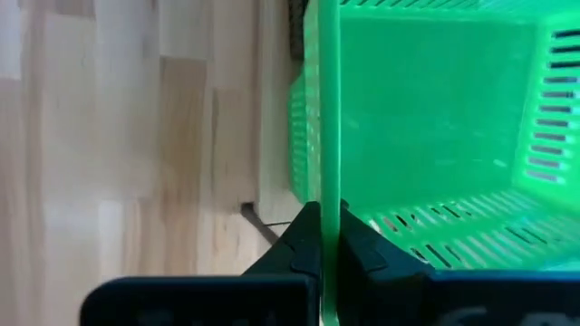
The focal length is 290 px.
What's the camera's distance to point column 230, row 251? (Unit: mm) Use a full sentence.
Relative to the camera, point column 230, row 251 sits at a depth of 301 millimetres.
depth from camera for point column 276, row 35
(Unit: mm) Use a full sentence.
Point column 276, row 35 has a depth from the camera of 297 millimetres.
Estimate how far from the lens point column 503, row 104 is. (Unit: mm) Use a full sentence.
Point column 503, row 104 appears at a camera distance of 245 millimetres.
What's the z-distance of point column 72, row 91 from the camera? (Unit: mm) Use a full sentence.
Point column 72, row 91 sits 226 millimetres from the camera.
